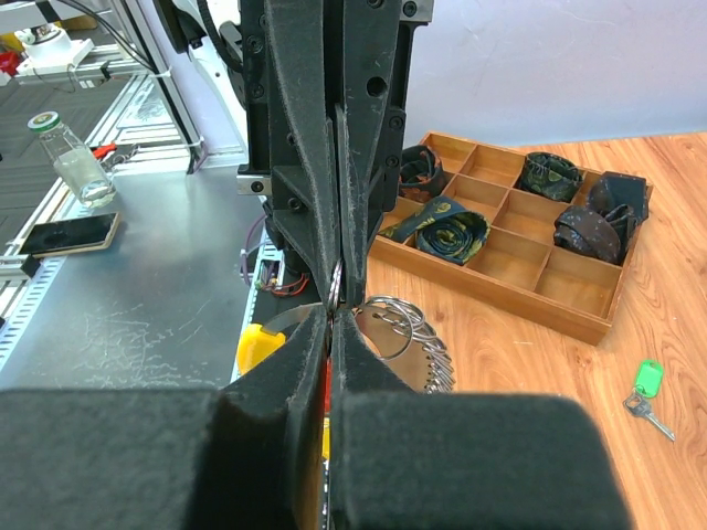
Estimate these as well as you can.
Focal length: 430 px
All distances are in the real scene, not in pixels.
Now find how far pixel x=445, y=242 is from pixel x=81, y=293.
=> Approx. 55.6 cm
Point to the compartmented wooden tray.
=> x=497, y=293
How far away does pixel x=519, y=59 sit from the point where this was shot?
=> Approx. 70.1 cm
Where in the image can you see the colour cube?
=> Not in this picture
